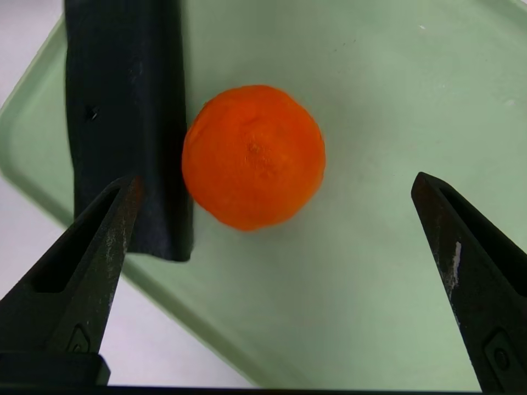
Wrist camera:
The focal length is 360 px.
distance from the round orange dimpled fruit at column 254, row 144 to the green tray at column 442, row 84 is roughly 13.5 cm
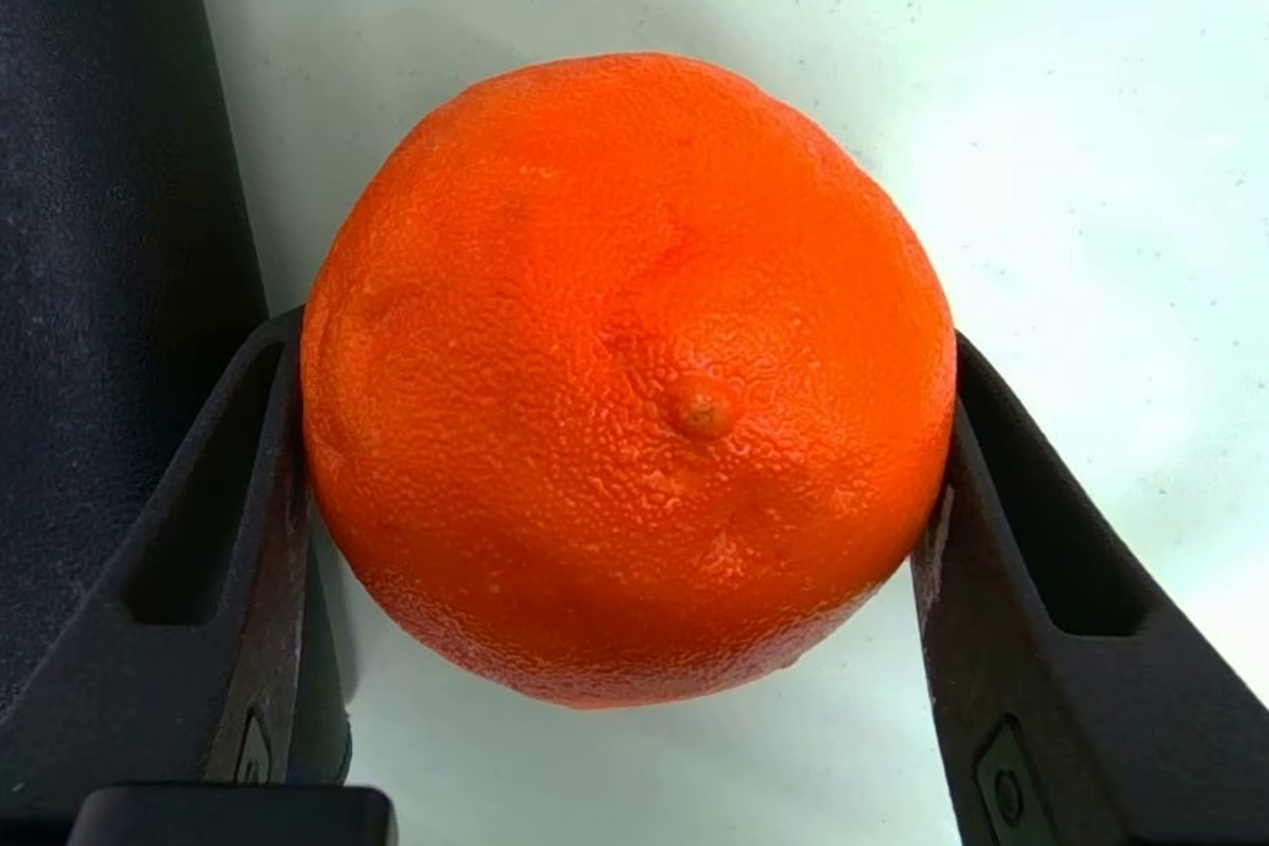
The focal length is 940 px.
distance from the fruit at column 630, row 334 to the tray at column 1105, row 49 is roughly 10.9 cm
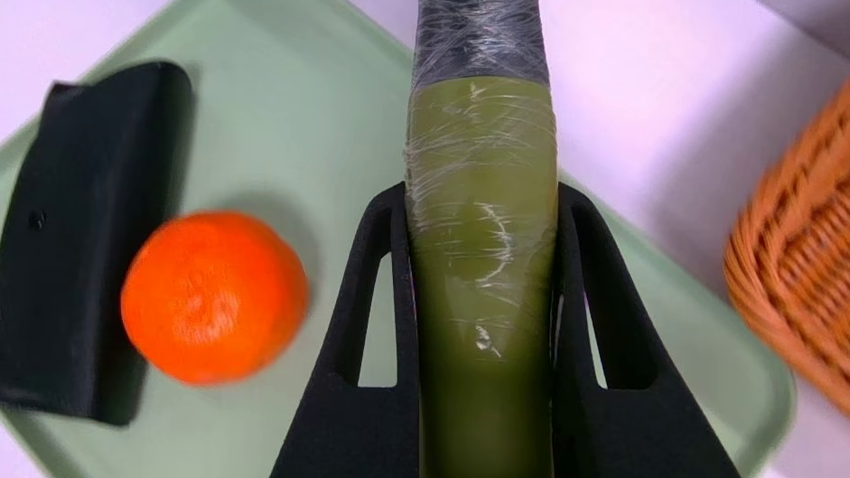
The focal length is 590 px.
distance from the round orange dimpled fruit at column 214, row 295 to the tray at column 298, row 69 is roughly 16.1 cm
